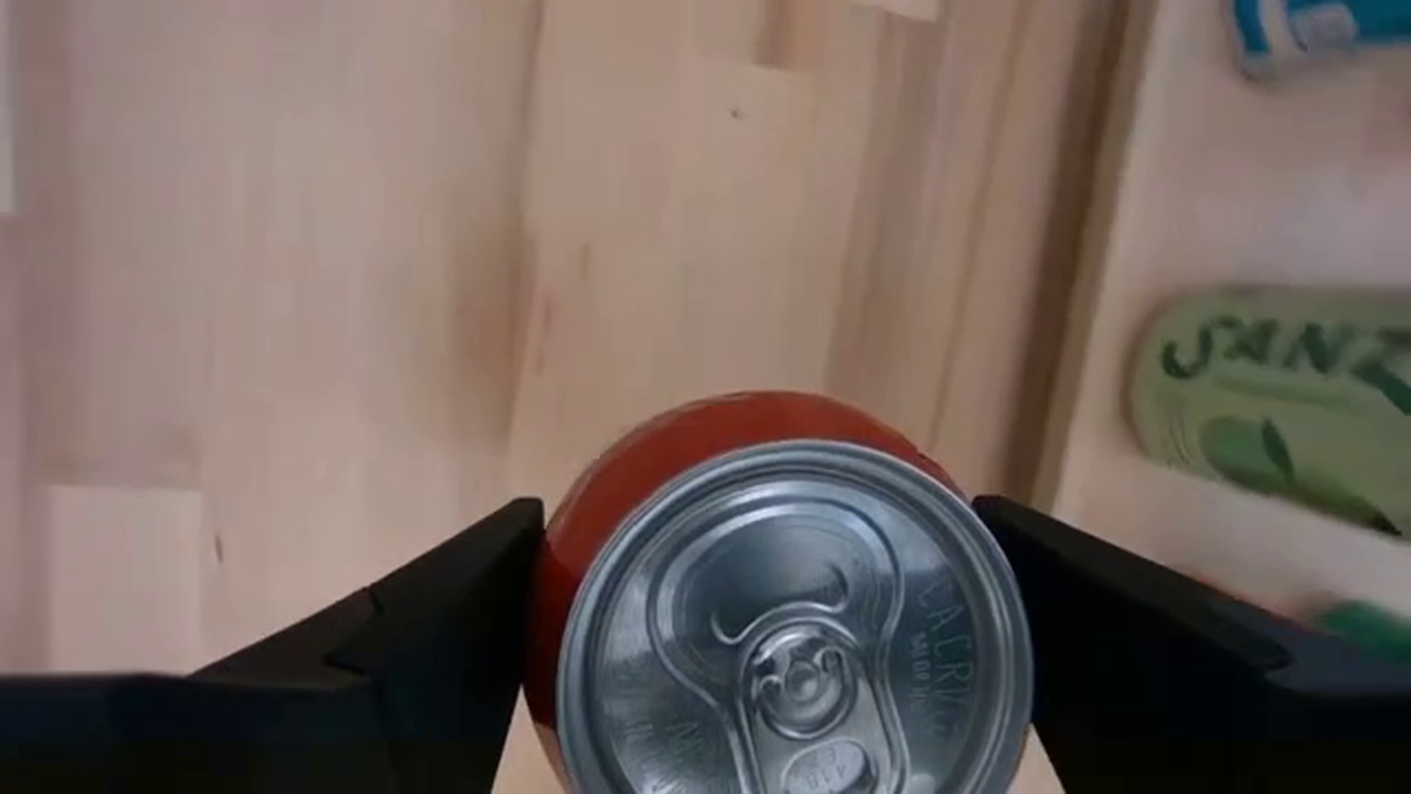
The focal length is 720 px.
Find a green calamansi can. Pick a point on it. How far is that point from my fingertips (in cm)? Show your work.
Where the fingertips would meet: pixel (770, 523), depth ≈ 10.9 cm
Green calamansi can: pixel (1271, 378), depth ≈ 19.3 cm
Ahead = object depth - fingertip depth = 19.3 - 10.9 = 8.4 cm
Right of the fingertips ≈ 14.5 cm
Down from the fingertips ≈ -2.5 cm
Total distance = sqrt(ahead^2 + right^2 + down^2) = sqrt(8.4^2 + 14.5^2 + (-2.5)^2) = 16.9 cm
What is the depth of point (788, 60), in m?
0.242
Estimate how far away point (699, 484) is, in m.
0.077
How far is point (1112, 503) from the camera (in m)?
0.252
